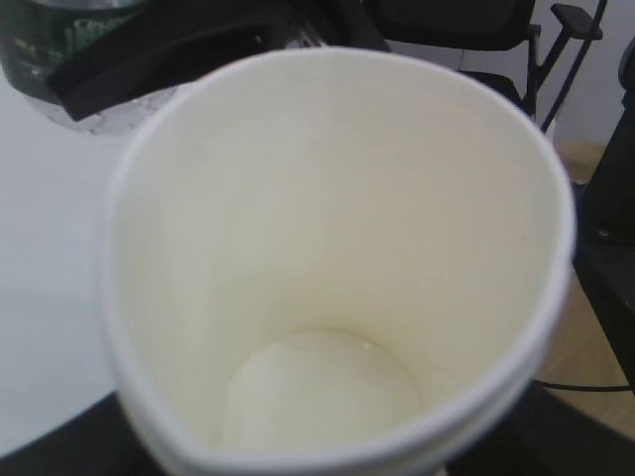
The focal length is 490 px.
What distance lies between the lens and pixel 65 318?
329mm

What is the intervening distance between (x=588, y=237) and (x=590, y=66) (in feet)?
5.252

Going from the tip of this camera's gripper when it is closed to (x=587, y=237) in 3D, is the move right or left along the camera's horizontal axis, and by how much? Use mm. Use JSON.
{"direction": "right", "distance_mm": 230}

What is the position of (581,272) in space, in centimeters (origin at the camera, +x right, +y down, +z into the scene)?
(21.9, 4.2, 40.8)

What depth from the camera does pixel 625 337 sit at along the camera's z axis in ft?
1.195

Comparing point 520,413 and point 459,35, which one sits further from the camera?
point 459,35

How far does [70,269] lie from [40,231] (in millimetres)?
56

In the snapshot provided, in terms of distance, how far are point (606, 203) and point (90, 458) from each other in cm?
45.1

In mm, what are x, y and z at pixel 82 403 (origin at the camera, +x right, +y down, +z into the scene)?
(-135, 105, 284)

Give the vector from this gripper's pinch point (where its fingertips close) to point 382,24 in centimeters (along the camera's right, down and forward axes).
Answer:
(19.0, -61.6, 133.1)

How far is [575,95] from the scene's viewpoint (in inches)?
71.17

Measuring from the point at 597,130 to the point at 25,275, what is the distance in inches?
79.90

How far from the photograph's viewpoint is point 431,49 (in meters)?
1.682

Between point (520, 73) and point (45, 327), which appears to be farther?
point (520, 73)

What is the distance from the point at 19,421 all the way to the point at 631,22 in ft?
6.455

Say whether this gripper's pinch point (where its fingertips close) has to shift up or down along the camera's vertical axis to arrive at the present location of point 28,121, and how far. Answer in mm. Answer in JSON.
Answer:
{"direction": "up", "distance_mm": 137}

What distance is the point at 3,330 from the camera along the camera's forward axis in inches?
12.55

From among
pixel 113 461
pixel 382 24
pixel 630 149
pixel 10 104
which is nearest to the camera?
pixel 113 461

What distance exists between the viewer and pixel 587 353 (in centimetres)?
117.6

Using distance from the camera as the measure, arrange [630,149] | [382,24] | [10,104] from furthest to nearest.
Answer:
[382,24] → [10,104] → [630,149]

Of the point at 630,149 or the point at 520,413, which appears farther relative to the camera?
the point at 630,149

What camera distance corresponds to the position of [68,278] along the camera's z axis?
357 mm

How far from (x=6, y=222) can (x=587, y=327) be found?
50.31 inches

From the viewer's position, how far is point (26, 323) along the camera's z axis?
324 mm

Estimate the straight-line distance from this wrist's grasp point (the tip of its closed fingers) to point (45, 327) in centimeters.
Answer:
27.4

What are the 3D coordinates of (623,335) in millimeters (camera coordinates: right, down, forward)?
(227, 85, 366)

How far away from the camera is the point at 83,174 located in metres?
0.454
